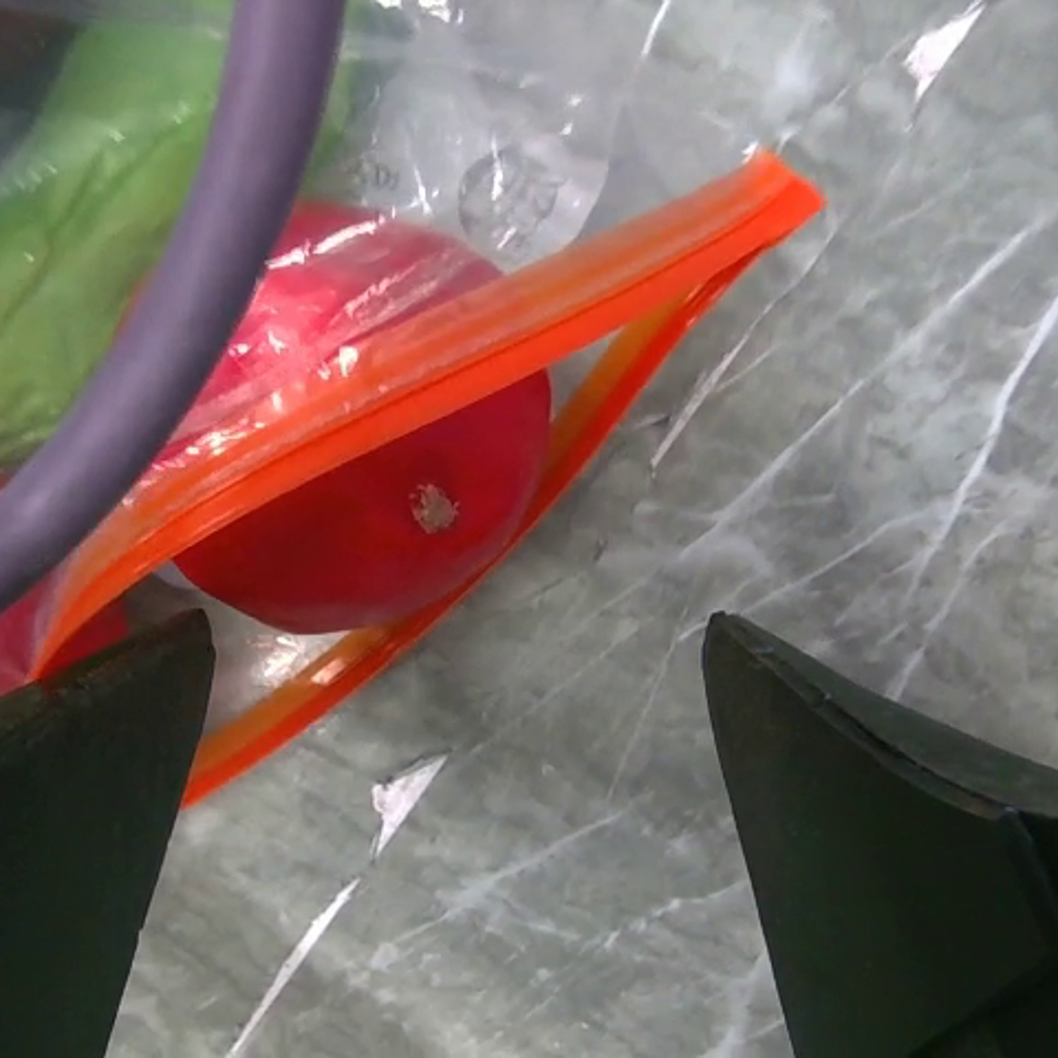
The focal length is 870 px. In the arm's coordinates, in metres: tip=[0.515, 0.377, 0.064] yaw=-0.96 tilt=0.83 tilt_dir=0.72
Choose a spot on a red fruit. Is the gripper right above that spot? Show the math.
Red fruit: pixel (360, 519)
Spot straight below the gripper: (485, 596)
Offset right in the image ≈ -0.013 m
Offset up in the image ≈ 0.020 m
Image right, in the arm's axes = (cos(yaw), sin(yaw)) = (cos(-0.96), sin(-0.96)) = (0.574, -0.819)
Image up, in the arm's axes = (-sin(yaw), cos(yaw)) = (0.819, 0.574)
Move = offset right · image right + offset up · image up = -0.013 · (0.574, -0.819) + 0.020 · (0.819, 0.574) = (0.009, 0.022) m
Target = tip + move = (0.515, 0.377) + (0.009, 0.022) = (0.524, 0.399) m
Length of the move = √(0.009² + 0.022²) = 0.024 m
Lined up (within 0.02 m)? 0.024 ≥ 0.02, so no
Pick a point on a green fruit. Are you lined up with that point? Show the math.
Green fruit: pixel (38, 298)
Spot straight below the gripper: (485, 596)
Offset right in the image ≈ -0.082 m
Offset up in the image ≈ 0.060 m
Image right, in the arm's axes = (cos(yaw), sin(yaw)) = (cos(-0.96), sin(-0.96)) = (0.574, -0.819)
Image up, in the arm's axes = (-sin(yaw), cos(yaw)) = (0.819, 0.574)
Move = offset right · image right + offset up · image up = -0.082 · (0.574, -0.819) + 0.060 · (0.819, 0.574) = (0.002, 0.102) m
Target = tip + move = (0.515, 0.377) + (0.002, 0.102) = (0.517, 0.479) m
Length of the move = √(0.002² + 0.102²) = 0.102 m
Lined up (within 0.02 m)? 0.102 ≥ 0.02, so no
